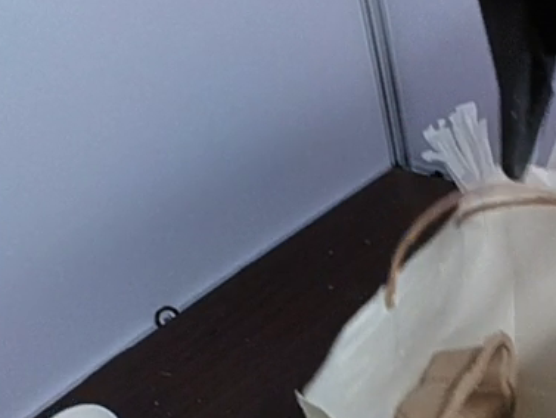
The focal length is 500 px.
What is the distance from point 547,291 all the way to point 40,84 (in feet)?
1.98

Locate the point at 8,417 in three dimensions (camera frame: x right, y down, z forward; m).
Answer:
(-0.404, 0.287, 0.611)

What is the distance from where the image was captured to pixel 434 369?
25.3 centimetres

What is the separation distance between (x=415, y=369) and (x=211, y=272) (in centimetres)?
57.1

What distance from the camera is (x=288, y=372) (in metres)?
0.56

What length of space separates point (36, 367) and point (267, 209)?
1.458ft

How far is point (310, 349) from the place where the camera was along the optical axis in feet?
1.90

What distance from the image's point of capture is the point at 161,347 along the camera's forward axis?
2.184 ft

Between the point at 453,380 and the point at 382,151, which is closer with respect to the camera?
the point at 453,380

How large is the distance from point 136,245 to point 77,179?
0.13m

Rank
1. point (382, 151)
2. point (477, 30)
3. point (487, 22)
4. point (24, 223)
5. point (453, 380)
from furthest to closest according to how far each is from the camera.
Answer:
point (382, 151)
point (477, 30)
point (24, 223)
point (453, 380)
point (487, 22)

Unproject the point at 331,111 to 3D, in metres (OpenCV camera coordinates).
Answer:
(0.092, -0.174, 0.872)

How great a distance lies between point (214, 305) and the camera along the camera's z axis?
0.72 metres

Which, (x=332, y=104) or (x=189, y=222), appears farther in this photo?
(x=332, y=104)

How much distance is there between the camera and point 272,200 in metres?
0.83

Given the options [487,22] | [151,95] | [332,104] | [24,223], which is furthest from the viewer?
[332,104]

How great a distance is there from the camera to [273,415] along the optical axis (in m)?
0.50

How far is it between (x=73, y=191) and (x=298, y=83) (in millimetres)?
402

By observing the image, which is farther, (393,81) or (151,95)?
(393,81)

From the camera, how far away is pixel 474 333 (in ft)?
0.91

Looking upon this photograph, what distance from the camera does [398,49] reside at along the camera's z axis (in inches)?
34.40

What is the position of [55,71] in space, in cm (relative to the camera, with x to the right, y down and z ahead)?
(-28.9, -17.9, 58.8)

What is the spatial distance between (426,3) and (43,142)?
25.06 inches
